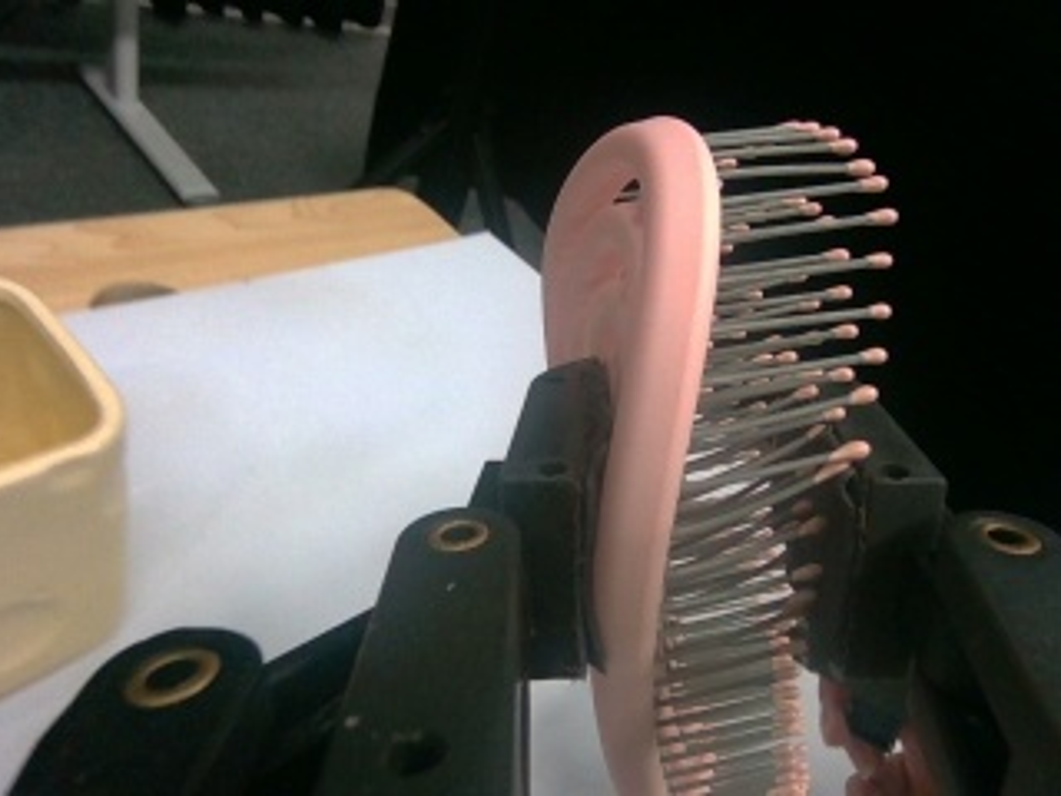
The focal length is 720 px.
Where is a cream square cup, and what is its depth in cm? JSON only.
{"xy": [21, 402], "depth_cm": 23.4}
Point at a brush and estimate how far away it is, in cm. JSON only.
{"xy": [678, 300], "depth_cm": 7.6}
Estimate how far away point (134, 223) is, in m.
0.441
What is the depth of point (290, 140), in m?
1.691
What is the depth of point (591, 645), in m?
0.083
